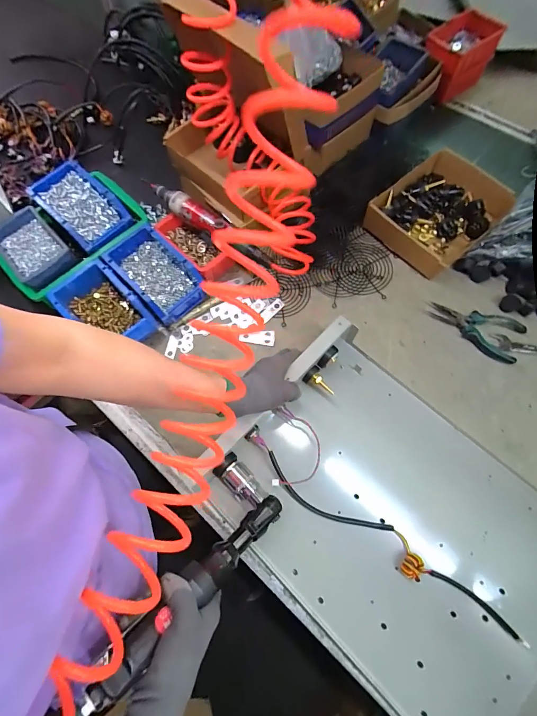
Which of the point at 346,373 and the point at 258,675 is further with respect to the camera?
the point at 258,675

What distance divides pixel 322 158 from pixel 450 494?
636 millimetres

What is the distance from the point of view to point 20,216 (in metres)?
0.60

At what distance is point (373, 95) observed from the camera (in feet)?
2.11

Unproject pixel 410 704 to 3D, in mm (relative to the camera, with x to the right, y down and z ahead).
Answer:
(168, 410, 394)

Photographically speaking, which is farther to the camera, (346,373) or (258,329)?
(258,329)

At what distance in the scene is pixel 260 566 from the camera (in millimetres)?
464

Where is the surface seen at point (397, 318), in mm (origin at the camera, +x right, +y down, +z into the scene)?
(226, -69, 583)

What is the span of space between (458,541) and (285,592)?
245mm

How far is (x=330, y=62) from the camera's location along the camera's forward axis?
2.067 feet

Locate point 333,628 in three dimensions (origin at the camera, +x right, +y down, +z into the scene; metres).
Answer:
(0.083, 0.345, 0.425)

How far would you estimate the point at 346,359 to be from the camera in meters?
0.54

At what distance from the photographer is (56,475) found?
274mm

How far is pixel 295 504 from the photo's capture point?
0.47 meters

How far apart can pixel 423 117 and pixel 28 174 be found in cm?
89.9

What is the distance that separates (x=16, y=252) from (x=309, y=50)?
24.90 inches

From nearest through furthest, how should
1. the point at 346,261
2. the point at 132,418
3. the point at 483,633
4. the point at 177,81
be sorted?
the point at 483,633
the point at 132,418
the point at 346,261
the point at 177,81

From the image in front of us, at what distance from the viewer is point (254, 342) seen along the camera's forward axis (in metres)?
0.58

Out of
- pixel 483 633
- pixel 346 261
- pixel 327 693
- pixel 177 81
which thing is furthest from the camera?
pixel 327 693

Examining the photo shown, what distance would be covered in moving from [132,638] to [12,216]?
0.68m

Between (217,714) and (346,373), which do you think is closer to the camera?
(346,373)

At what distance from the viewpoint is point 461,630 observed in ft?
1.35

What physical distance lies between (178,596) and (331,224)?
2.011 ft
